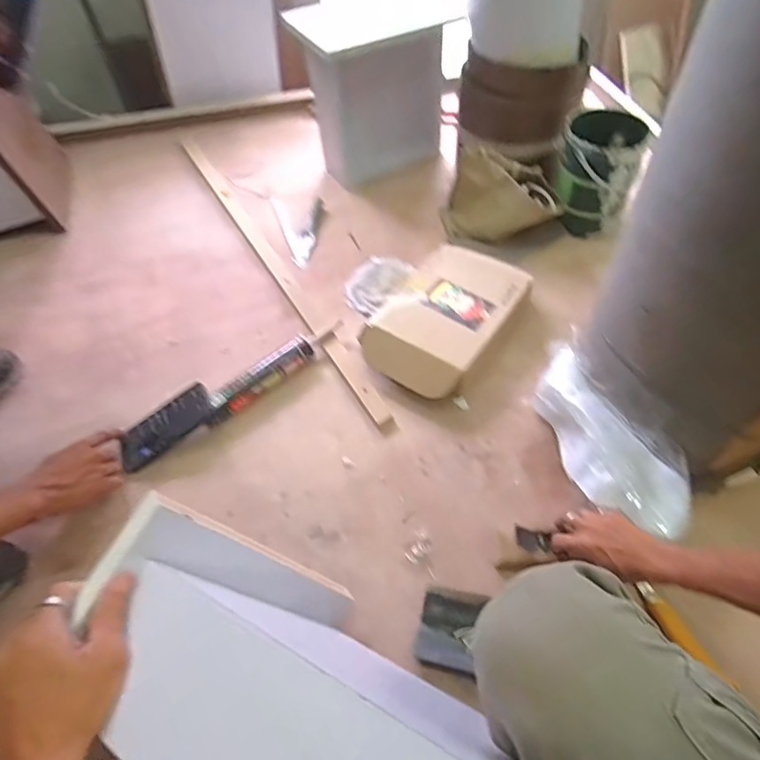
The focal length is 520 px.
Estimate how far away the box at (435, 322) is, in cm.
99.8
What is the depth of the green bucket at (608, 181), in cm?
111.9
